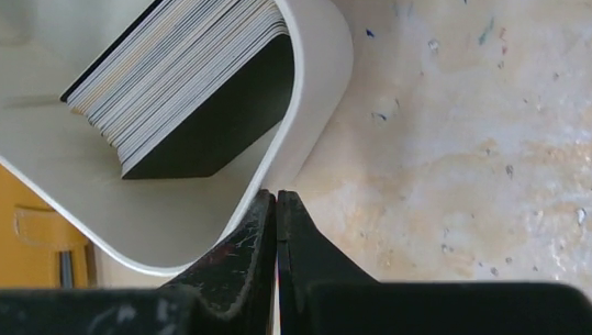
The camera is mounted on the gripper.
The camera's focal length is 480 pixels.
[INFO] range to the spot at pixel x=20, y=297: 34 millimetres
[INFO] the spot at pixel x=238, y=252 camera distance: 95 millimetres
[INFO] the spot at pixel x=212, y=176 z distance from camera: 206 millimetres
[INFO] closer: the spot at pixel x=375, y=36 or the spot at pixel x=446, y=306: the spot at pixel x=446, y=306
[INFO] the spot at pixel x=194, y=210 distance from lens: 184 millimetres
